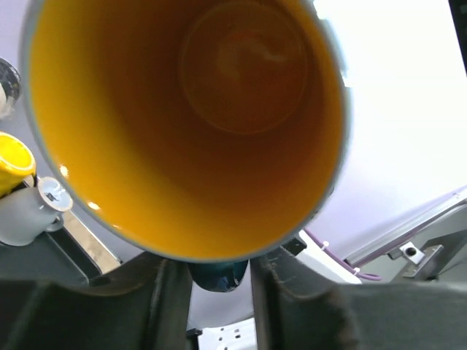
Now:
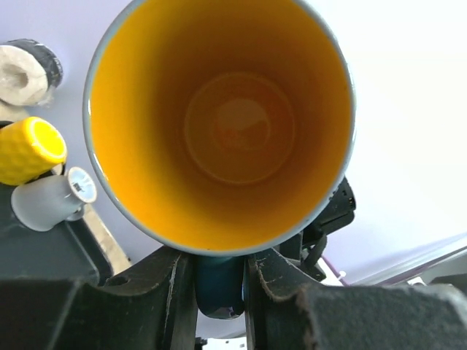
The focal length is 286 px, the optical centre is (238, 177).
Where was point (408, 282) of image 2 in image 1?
[401, 249]
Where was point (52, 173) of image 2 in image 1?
[26, 186]
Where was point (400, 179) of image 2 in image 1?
[381, 148]
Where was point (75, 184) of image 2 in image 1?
[48, 194]
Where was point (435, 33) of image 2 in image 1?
out of view
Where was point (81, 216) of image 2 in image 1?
[62, 226]
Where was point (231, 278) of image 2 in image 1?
moved
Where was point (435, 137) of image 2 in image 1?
[411, 101]
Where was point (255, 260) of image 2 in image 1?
on the gripper
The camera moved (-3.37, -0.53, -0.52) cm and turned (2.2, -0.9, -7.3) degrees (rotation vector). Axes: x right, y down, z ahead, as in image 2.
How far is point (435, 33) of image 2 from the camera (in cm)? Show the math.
Same point in image 1: out of view, so can't triangulate
Depth by eye ≈ 62.0 cm
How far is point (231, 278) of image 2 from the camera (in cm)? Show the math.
Same point in image 1: it moved, so can't triangulate
Depth by eye ≈ 11.0 cm
